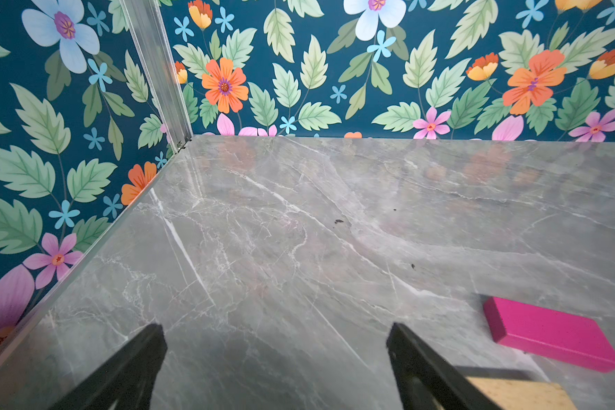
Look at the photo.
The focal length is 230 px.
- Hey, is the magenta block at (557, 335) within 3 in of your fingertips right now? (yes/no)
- No.
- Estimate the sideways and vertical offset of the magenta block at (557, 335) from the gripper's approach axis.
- 7.4 in to the right and 2.3 in down.
